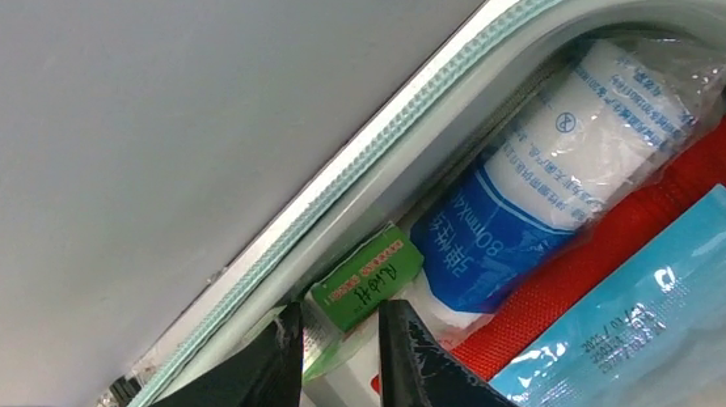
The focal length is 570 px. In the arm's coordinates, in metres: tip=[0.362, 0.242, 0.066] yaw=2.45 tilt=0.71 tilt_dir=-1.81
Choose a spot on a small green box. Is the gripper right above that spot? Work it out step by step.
Small green box: at (379, 267)
Where the gripper would land: (352, 312)
Error right in the image ≈ 0.008 m
Error up in the image ≈ 0.015 m
Image right, in the arm's axes = (cos(yaw), sin(yaw)) = (cos(2.45), sin(2.45)) = (-0.770, 0.638)
Image up, in the arm's axes = (-sin(yaw), cos(yaw)) = (-0.638, -0.770)
Move = error right × image right + error up × image up = 0.008 × (-0.770, 0.638) + 0.015 × (-0.638, -0.770) = (-0.016, -0.006) m
Target = tip + move = (0.362, 0.242) + (-0.016, -0.006) = (0.346, 0.236) m
Distance to move = √((-0.016)² + (-0.006)²) = 0.017 m
Lined up (within 0.02 m)? 0.017 < 0.02, so yes
